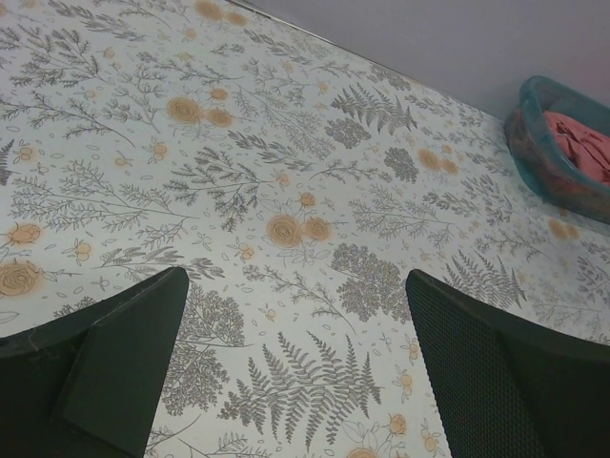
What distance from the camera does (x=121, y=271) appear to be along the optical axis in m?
0.321

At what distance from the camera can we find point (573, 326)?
52.0 cm

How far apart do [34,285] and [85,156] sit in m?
0.133

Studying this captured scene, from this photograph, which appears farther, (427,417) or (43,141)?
(427,417)

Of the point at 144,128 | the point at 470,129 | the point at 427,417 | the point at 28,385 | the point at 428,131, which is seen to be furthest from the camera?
the point at 470,129

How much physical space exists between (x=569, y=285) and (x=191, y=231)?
0.558 m

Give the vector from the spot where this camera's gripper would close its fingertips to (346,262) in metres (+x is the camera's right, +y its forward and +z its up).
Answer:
(0.056, 0.269, -0.016)

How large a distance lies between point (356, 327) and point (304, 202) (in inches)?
5.94

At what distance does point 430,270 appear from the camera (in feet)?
1.516

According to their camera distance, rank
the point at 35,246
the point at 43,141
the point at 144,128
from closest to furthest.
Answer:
1. the point at 35,246
2. the point at 43,141
3. the point at 144,128

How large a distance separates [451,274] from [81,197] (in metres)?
0.423

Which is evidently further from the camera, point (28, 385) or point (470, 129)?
point (470, 129)

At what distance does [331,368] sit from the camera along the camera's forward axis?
0.354 meters

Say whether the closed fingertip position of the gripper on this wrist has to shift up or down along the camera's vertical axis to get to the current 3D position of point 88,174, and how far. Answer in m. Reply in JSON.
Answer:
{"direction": "up", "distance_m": 0.073}

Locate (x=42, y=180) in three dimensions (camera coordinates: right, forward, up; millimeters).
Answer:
(-228, 330, 46)

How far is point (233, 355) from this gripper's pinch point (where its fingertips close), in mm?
205

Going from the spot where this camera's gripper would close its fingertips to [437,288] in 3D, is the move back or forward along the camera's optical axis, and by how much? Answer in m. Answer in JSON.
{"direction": "back", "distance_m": 0.031}

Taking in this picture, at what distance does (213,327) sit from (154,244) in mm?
93

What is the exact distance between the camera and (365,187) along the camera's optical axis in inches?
19.08

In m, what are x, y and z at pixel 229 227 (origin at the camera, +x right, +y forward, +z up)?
(-0.069, 0.381, 0.005)

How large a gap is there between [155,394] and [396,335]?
12.70 inches

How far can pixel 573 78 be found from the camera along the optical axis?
0.686m

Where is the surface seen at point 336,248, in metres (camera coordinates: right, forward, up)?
(0.044, 0.421, -0.018)

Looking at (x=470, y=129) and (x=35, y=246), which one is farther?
(x=470, y=129)

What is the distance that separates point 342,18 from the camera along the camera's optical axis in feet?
1.996

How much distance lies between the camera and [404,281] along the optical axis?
0.438m

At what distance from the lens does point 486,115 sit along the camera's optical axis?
70.2 cm
